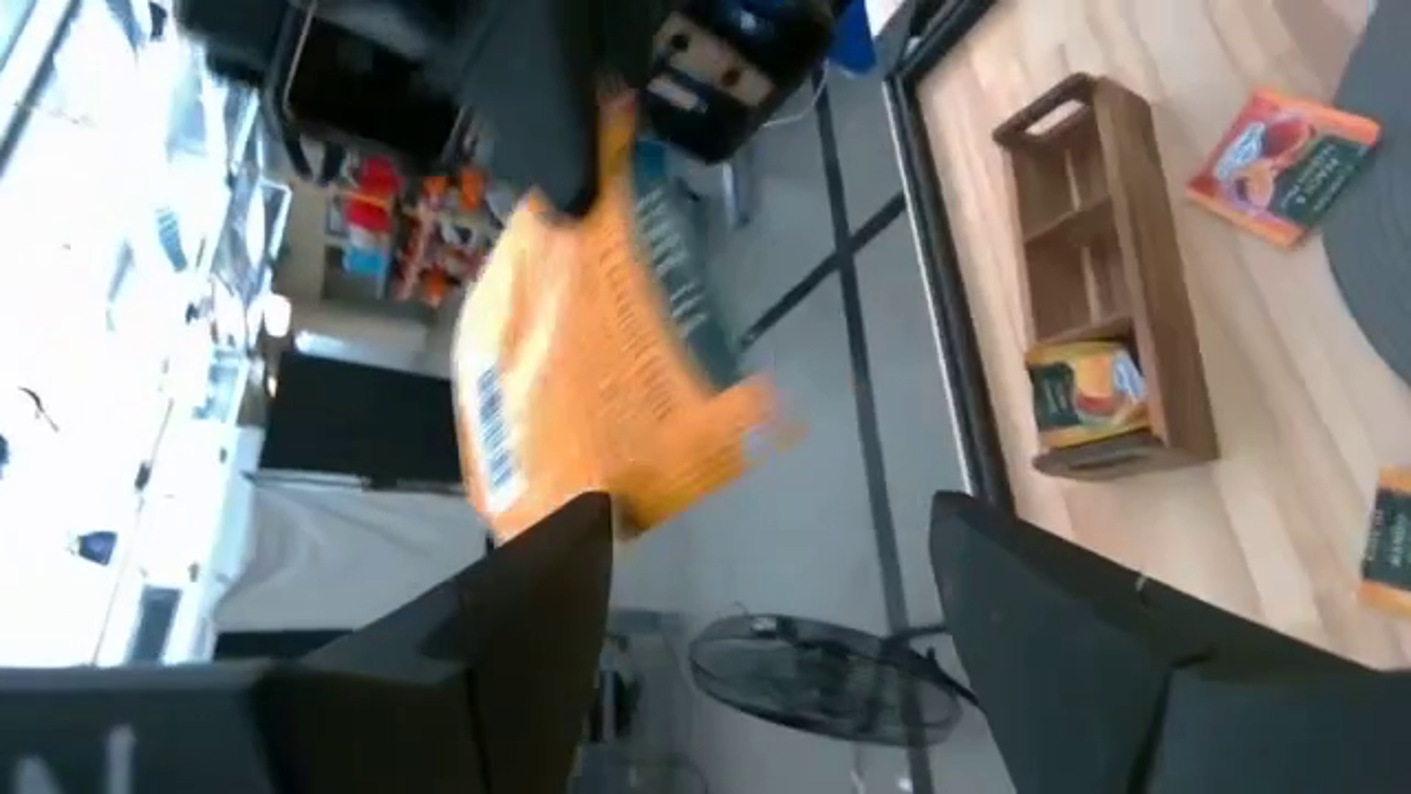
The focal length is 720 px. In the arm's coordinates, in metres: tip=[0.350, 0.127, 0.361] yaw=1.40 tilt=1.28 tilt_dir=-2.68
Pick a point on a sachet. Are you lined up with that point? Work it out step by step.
Sachet: pixel (607, 362)
Going straight down, the gripper lands at: (777, 528)
Offset right in the image ≈ 0.000 m
Offset up in the image ≈ 0.021 m
Image right, in the arm's axes = (cos(yaw), sin(yaw)) = (cos(1.40), sin(1.40)) = (0.170, 0.985)
Image up, in the arm's axes = (-sin(yaw), cos(yaw)) = (-0.985, 0.170)
Move = offset right × image right + offset up × image up = 0.000 × (0.170, 0.985) + 0.021 × (-0.985, 0.170) = (-0.021, 0.004) m
Goal = tip + move = (0.350, 0.127) + (-0.021, 0.004) = (0.329, 0.131) m
Length of the move = √((-0.021)² + 0.004²) = 0.021 m
Lined up (within 0.02 m)? 0.021 ≥ 0.02, so no
